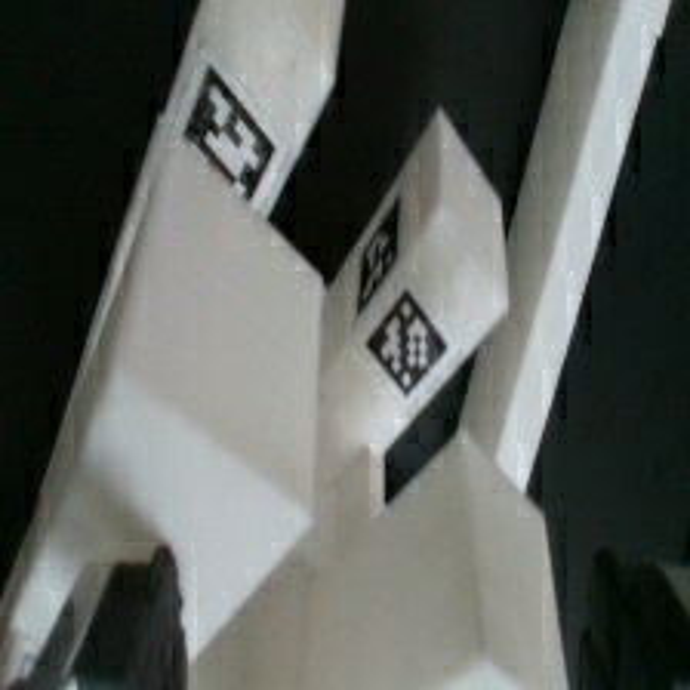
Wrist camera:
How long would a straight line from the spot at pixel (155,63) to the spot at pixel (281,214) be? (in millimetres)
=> 55 mm
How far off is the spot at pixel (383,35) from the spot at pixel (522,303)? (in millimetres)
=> 90 mm
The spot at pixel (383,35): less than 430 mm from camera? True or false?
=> True
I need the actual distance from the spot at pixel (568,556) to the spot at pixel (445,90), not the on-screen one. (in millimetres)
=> 182 mm
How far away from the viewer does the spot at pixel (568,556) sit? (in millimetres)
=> 292 mm
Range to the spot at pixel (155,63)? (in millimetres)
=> 173 mm
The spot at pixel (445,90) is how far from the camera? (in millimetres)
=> 205 mm
